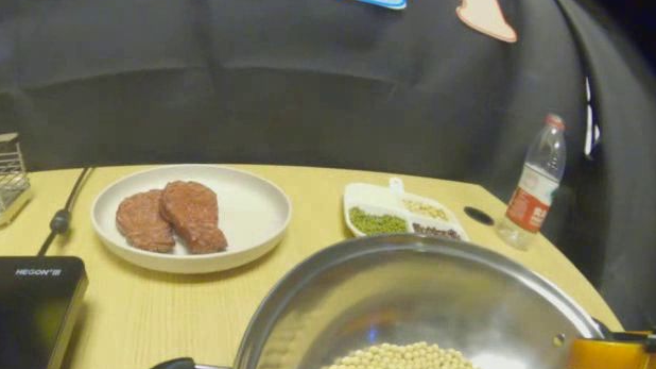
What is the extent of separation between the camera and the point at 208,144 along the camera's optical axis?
53.3 centimetres

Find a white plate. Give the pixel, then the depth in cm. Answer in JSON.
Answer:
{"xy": [254, 212], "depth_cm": 38.3}

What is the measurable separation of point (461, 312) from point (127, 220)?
0.33m

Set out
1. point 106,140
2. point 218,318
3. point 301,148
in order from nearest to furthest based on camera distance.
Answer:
point 218,318 → point 106,140 → point 301,148

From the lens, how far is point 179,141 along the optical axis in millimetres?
513

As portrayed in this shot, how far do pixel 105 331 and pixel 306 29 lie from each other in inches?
21.64

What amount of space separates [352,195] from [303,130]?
7.17 inches

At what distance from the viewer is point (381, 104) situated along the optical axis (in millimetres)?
609

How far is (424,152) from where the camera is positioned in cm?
67.8

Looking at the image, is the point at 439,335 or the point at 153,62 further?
the point at 153,62

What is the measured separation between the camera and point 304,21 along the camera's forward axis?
0.51 metres

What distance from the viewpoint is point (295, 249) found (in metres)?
0.34

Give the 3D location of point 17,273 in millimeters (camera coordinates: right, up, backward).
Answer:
(-199, -57, -144)

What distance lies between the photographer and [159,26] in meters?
0.43

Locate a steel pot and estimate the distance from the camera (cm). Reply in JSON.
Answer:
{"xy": [423, 296], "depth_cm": 24.8}

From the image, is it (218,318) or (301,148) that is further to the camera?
(301,148)

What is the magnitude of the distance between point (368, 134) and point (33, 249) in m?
0.56

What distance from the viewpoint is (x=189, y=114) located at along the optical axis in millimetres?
502

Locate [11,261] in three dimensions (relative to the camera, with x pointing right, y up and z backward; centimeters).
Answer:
(-21.5, -5.0, -15.2)
